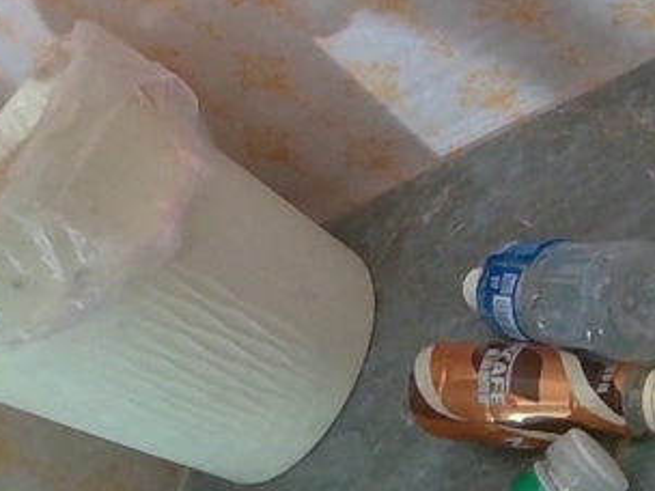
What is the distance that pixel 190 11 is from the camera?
654mm

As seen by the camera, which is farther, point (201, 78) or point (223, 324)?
point (201, 78)

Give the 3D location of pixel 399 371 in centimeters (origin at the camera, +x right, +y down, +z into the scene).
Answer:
(5.4, 9.2, 63.0)

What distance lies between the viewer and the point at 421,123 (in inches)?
27.72

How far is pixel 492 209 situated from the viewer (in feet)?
2.087

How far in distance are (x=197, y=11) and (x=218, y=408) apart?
0.987 ft

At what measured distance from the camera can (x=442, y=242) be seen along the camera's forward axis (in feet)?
2.183

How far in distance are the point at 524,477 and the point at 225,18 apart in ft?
1.341

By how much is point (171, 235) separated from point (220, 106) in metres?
0.240

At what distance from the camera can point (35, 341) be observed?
1.713 feet

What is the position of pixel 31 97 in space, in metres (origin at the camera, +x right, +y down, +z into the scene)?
(-0.242, -0.122, 0.695)

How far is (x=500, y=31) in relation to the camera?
1.970 feet

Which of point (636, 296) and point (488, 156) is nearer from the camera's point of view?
point (636, 296)

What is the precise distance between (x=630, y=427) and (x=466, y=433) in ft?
0.325

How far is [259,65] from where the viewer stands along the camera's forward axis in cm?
68.9

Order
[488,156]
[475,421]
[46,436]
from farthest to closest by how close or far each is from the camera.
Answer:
[46,436], [488,156], [475,421]

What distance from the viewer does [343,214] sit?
80.7 centimetres

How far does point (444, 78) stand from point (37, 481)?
513 millimetres

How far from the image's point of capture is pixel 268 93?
71.6cm

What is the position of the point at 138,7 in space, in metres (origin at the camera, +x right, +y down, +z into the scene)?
(-0.149, -0.189, 0.662)

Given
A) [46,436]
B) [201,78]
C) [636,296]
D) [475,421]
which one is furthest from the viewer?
[46,436]

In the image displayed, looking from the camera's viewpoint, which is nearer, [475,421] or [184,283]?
[475,421]

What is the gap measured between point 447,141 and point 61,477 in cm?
47.0
